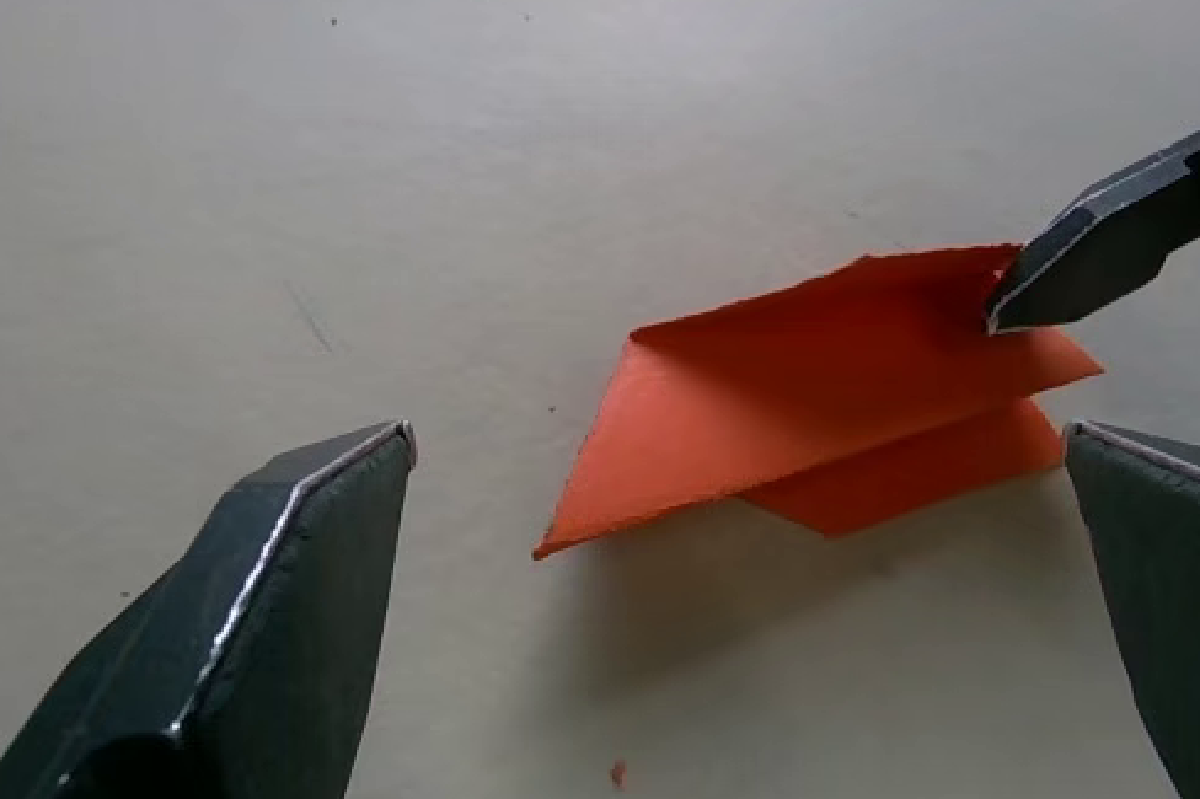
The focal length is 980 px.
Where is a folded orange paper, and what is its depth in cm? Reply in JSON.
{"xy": [829, 411], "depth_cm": 19.2}
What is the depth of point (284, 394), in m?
0.193
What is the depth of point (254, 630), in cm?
6.5
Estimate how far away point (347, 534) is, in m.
0.083
